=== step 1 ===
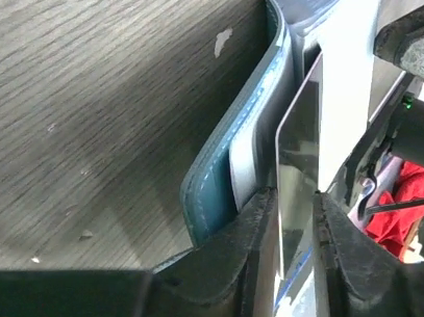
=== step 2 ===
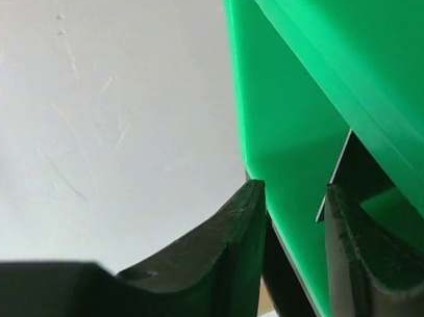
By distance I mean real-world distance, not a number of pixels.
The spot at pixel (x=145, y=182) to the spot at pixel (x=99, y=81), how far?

The distance is about 13.0cm.

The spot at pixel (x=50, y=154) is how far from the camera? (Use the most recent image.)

About 51.9cm from the camera.

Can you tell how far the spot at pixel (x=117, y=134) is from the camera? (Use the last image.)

The spot at pixel (x=117, y=134) sits about 52.6cm away.

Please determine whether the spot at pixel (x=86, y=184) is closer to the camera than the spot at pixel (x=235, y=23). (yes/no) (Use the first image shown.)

yes

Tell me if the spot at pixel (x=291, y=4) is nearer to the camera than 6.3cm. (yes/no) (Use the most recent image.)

no

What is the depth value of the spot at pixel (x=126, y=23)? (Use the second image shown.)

I'd estimate 47.4cm.

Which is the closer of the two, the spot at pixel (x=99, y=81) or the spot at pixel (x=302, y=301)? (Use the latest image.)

The nearer one is the spot at pixel (x=302, y=301).

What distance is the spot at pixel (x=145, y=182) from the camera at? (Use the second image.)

The depth is 55.5cm.

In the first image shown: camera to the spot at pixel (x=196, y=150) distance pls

Roughly 16.5cm from the viewpoint.

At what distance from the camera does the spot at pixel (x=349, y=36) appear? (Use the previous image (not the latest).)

16.8cm.

